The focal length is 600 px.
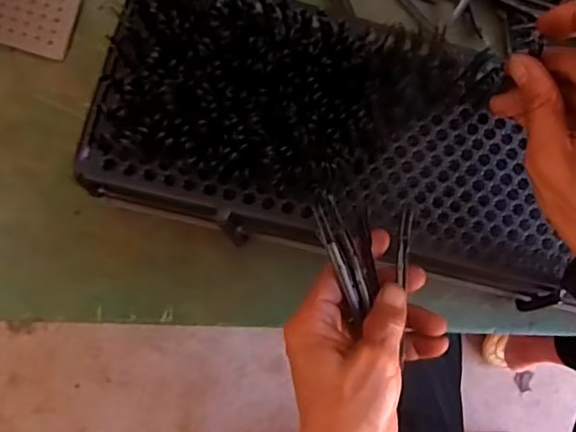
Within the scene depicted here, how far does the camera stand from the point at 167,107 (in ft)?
1.188

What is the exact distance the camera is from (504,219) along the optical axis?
366mm

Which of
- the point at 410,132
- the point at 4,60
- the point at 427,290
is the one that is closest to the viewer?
the point at 410,132

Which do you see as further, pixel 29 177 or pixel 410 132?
pixel 29 177

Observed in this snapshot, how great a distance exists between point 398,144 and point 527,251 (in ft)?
0.352

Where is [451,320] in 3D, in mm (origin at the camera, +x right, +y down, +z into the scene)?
(125, 80, 434)

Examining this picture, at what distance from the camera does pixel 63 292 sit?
1.509 ft

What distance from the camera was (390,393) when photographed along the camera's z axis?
292 mm

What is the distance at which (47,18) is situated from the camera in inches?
19.78

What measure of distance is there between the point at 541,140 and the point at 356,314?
0.457ft

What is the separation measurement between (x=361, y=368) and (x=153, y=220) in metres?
0.229

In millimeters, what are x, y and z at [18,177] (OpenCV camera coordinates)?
(-181, -24, 480)

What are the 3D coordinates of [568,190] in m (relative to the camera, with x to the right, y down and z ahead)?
(0.130, -0.012, 0.257)

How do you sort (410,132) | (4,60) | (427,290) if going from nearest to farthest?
(410,132) → (427,290) → (4,60)

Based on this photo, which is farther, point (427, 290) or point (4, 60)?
point (4, 60)

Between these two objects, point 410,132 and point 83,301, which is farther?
point 83,301

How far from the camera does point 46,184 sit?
473 millimetres

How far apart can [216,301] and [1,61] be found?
230 mm

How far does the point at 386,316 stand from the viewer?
0.319 metres

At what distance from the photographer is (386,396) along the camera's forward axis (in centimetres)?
28.9

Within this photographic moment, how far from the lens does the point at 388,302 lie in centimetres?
32.9

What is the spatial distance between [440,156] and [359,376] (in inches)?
6.25

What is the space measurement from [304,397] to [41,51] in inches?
13.32
